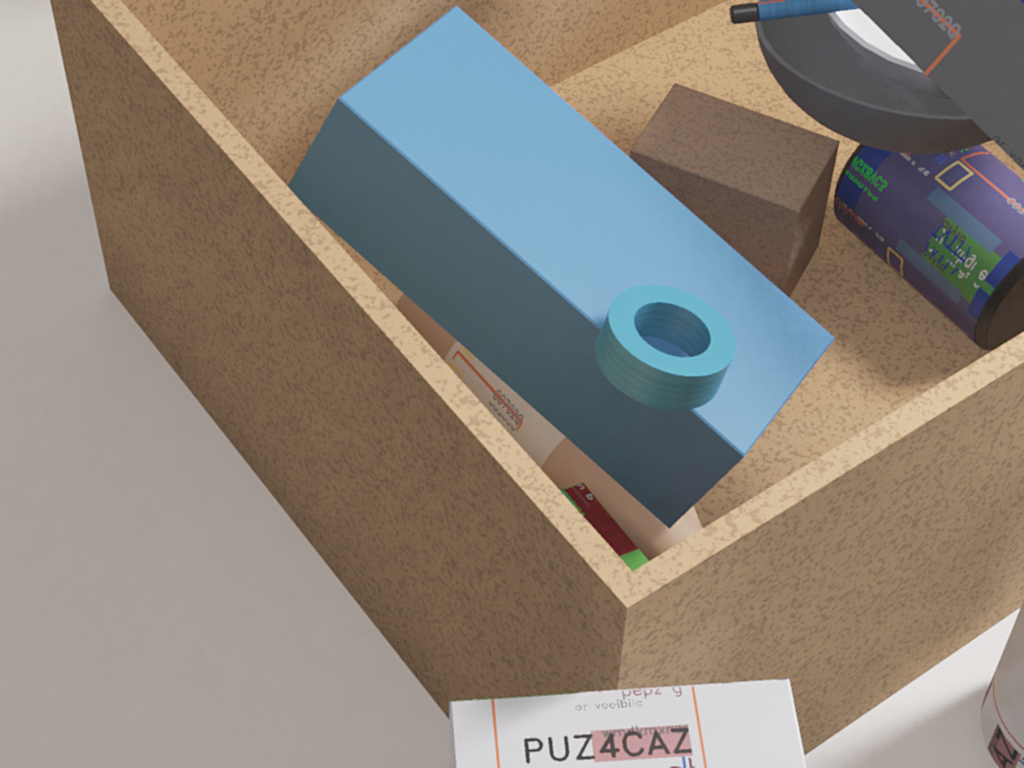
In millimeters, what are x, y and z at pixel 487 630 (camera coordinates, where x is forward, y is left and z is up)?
(761, 9, -94)

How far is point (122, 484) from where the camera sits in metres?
0.93

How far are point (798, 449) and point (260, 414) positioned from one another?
0.837 ft

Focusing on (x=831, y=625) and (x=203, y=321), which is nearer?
(x=831, y=625)

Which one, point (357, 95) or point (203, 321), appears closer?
point (357, 95)

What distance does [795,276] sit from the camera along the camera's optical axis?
999mm

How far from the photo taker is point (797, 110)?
1093mm

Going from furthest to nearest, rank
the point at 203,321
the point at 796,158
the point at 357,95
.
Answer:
the point at 796,158
the point at 203,321
the point at 357,95

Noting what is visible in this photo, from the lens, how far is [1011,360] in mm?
703

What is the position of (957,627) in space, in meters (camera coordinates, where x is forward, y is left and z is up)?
(0.861, -0.191, -0.105)

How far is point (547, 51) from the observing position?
1079 millimetres

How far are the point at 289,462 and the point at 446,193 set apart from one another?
14.8 cm

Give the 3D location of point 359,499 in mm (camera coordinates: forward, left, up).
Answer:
(820, 62, -47)

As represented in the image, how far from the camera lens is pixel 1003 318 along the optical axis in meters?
0.95

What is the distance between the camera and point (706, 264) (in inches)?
33.80

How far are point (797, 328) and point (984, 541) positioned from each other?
0.404 feet

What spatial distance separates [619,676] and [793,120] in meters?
0.50

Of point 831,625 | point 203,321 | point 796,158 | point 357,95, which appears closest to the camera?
point 831,625

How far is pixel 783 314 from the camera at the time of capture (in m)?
0.86

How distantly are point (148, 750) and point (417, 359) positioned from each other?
25.1cm

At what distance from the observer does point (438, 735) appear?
0.85 m

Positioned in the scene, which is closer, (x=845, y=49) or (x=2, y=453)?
(x=2, y=453)

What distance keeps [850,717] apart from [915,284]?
235 mm
